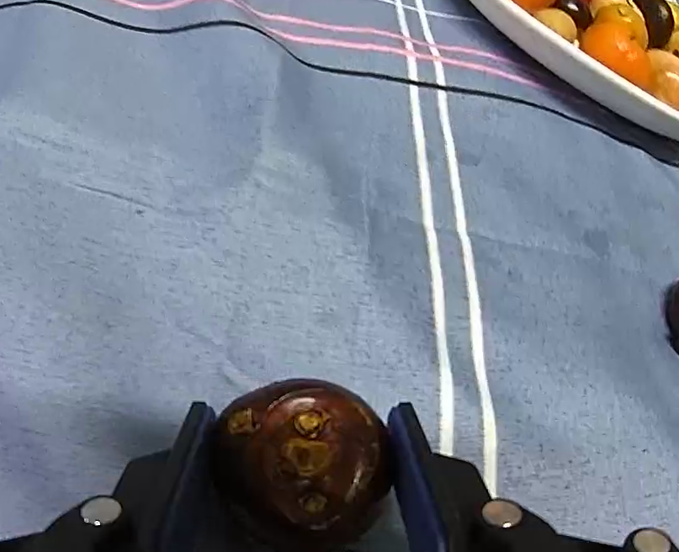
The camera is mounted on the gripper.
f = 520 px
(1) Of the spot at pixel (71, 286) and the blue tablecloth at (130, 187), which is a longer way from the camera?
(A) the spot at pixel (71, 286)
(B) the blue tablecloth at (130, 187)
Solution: B
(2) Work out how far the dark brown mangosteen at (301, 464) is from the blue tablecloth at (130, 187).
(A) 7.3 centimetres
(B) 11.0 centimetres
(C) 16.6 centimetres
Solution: B
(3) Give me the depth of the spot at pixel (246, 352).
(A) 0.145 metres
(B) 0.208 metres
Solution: A
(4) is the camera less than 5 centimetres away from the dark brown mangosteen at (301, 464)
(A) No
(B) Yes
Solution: A
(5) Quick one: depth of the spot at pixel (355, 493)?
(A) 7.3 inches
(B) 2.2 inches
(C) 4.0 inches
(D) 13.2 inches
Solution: C
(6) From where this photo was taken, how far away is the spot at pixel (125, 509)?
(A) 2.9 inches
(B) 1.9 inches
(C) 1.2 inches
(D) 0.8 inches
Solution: A
